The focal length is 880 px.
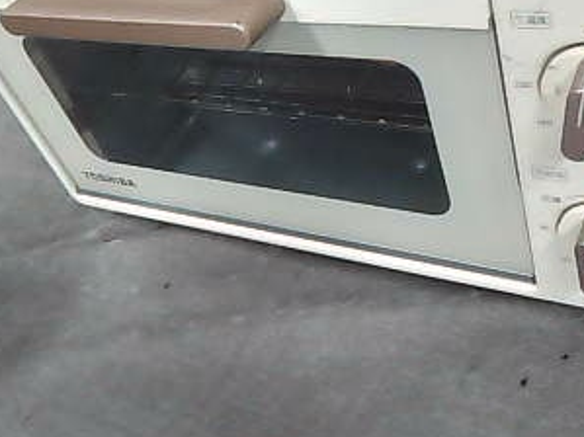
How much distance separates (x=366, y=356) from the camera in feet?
1.45

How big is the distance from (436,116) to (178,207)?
8.50 inches

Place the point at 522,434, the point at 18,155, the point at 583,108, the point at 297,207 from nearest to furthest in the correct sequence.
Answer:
the point at 583,108 < the point at 522,434 < the point at 297,207 < the point at 18,155

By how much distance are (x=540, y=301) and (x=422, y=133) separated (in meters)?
0.12

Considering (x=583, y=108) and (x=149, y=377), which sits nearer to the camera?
(x=583, y=108)

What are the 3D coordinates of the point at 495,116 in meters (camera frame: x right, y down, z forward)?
(0.076, -0.038, 0.337)

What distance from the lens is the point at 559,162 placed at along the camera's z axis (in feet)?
1.10

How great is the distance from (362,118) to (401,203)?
2.05 inches

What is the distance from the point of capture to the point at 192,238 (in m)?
0.54

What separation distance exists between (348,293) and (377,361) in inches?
1.93

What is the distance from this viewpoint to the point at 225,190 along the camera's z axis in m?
0.49

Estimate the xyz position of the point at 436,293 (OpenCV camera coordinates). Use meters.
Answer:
(0.074, 0.039, 0.456)

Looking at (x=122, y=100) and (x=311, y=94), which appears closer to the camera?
(x=311, y=94)

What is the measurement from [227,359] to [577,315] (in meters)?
0.18

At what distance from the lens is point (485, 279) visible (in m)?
0.42

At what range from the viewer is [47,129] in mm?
524

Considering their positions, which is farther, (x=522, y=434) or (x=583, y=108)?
(x=522, y=434)

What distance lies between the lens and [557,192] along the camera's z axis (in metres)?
0.35

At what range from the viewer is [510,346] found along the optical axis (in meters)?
0.42

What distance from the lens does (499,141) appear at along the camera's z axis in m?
0.35

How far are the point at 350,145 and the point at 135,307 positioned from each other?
18.4 centimetres

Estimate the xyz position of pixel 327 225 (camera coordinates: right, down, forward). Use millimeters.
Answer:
(18, 4, 461)

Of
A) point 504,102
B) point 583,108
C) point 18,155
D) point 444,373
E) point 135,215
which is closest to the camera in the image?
point 583,108
